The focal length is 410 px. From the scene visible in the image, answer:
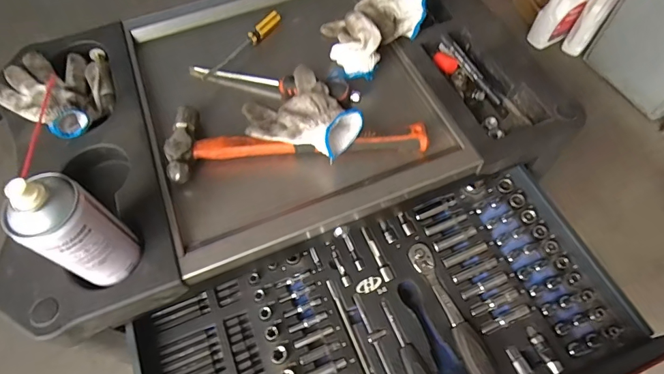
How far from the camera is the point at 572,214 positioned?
5.599ft

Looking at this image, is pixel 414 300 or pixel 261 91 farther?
pixel 261 91

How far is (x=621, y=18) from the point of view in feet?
5.433

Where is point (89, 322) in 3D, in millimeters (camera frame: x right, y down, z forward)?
(-260, 145, 442)

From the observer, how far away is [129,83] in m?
0.581

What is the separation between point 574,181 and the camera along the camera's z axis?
5.545ft

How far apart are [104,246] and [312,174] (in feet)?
0.815

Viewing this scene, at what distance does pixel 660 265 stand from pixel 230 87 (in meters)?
1.652

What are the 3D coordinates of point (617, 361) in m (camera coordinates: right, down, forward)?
(0.331, 0.202, 0.478)

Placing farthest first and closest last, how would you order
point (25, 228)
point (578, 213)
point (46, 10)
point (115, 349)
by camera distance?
1. point (46, 10)
2. point (578, 213)
3. point (115, 349)
4. point (25, 228)

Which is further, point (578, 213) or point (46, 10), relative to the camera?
point (46, 10)

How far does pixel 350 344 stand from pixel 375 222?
16.8cm

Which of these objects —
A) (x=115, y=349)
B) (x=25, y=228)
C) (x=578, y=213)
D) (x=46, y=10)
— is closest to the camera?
(x=25, y=228)

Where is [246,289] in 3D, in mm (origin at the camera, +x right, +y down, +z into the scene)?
(-113, 135, 545)

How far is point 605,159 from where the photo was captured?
5.376 ft

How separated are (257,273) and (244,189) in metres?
0.114

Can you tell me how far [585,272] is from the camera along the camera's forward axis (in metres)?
0.532

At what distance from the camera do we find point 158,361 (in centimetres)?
50.3

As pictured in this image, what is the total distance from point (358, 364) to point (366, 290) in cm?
9.1

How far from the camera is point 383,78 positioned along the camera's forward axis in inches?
23.74

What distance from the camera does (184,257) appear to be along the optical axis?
0.456m

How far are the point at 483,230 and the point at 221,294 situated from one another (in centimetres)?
36.6

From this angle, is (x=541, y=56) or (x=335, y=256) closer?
(x=335, y=256)
